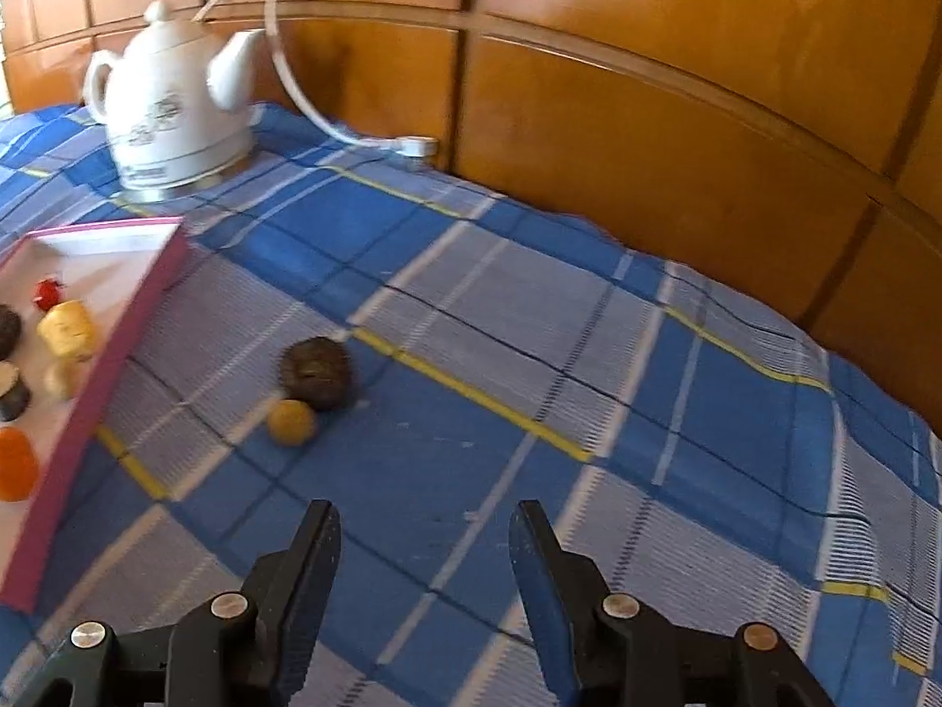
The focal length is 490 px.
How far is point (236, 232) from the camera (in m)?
0.360
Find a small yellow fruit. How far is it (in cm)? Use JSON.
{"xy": [290, 420], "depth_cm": 24.0}
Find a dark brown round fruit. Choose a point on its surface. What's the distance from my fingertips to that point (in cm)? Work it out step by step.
Where the fingertips would meet: pixel (428, 515), depth ≈ 12.9 cm
Dark brown round fruit: pixel (317, 376), depth ≈ 25.4 cm
Forward = object depth − fingertip depth = 25.4 − 12.9 = 12.5 cm
Right of the fingertips ≈ -5.8 cm
Down from the fingertips ≈ -3.9 cm
Straight-line distance = √(forward² + right² + down²) = √(12.5² + (-5.8)² + (-3.9)²) = 14.3 cm
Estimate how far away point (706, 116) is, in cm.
29.5
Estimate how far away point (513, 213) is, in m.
0.401
